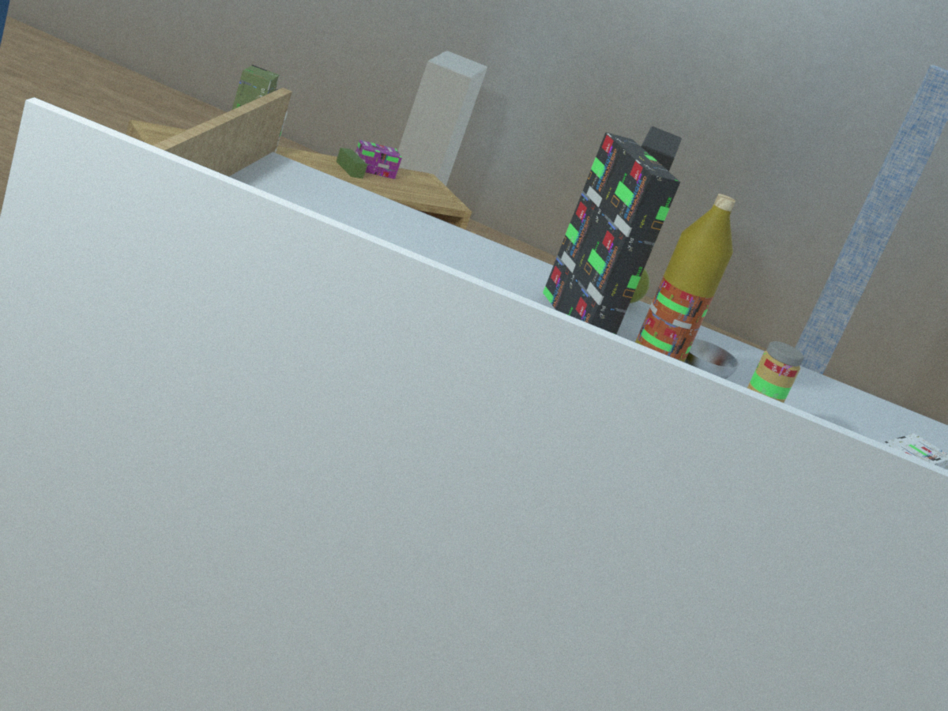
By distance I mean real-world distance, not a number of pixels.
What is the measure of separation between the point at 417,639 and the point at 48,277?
0.64 metres

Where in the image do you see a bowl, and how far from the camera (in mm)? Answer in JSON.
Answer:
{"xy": [712, 359], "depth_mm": 2380}

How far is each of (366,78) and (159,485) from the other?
4.07 m

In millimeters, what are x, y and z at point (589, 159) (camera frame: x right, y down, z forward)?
(456, -773, 5446)

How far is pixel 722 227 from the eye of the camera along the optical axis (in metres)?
2.19

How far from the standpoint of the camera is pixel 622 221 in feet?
7.34

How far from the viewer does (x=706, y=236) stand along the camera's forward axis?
2.19m

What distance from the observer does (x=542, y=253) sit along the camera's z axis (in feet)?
18.28

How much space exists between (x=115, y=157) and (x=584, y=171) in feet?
13.01

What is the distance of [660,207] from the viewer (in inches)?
86.95

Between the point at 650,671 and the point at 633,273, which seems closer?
the point at 650,671

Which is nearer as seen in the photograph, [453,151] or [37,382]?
[37,382]

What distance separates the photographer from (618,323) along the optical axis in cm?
229.3

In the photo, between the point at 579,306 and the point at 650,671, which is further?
the point at 579,306

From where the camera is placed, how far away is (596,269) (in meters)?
2.29

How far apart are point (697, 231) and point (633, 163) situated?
0.508 feet

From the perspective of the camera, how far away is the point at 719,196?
2.19 m

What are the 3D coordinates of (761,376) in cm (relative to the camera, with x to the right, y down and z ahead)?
(45.7, 3.3, 220.2)
